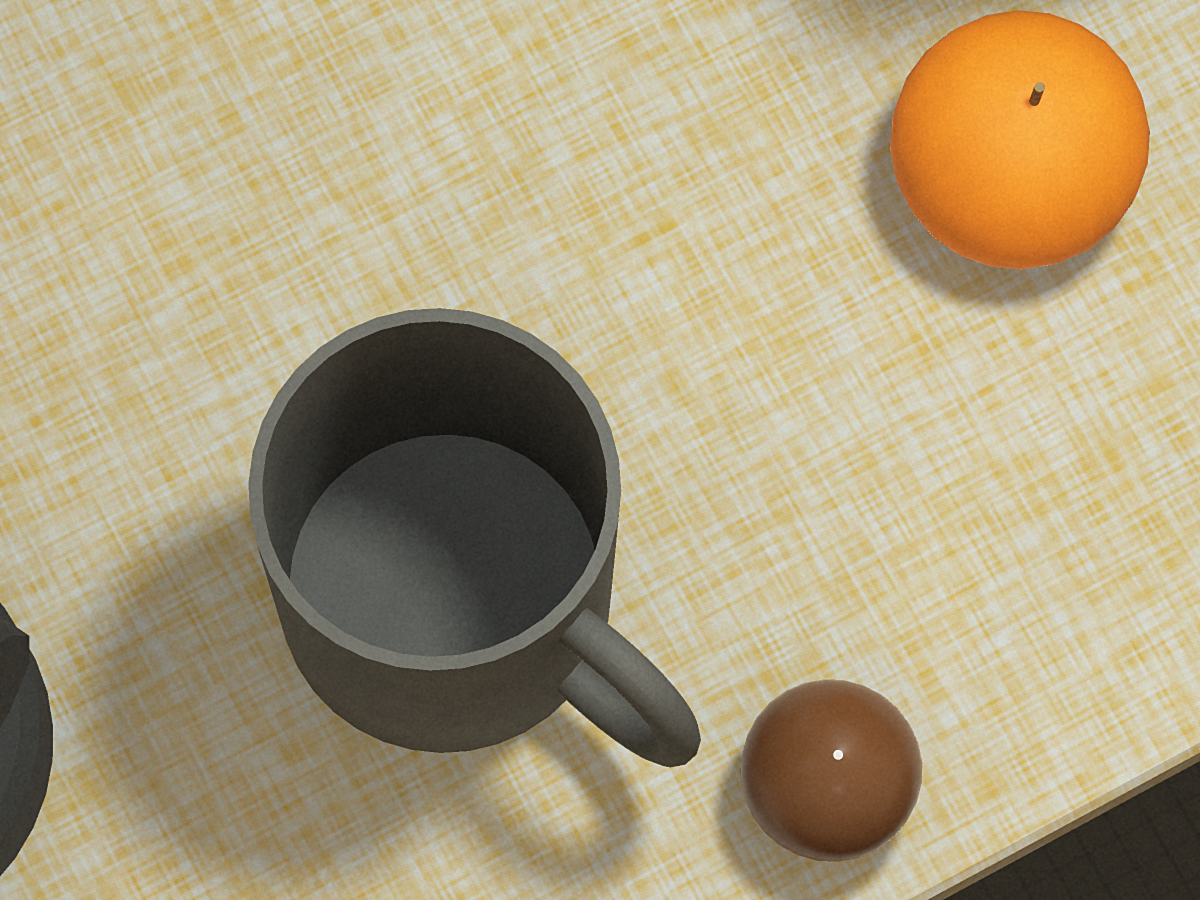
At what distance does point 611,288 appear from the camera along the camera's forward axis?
0.977 meters

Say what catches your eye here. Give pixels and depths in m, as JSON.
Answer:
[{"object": "mug", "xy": [452, 539], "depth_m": 0.956}]

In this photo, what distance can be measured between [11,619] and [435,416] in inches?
4.40

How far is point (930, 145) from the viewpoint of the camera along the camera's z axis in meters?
0.937

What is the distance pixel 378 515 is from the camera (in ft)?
3.142

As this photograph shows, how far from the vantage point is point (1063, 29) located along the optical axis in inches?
37.12

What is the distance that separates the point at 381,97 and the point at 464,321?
13.9 cm

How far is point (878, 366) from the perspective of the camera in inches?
38.32

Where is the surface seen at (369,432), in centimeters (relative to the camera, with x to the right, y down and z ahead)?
(-5.5, -0.4, 94.2)

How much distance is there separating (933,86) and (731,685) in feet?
0.500

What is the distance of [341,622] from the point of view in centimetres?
95.1

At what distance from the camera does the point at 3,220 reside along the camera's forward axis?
0.978 m

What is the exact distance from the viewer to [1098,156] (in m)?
0.932

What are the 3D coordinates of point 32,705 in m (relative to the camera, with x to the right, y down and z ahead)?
(-0.132, 0.060, 0.916)

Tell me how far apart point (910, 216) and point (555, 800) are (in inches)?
6.77
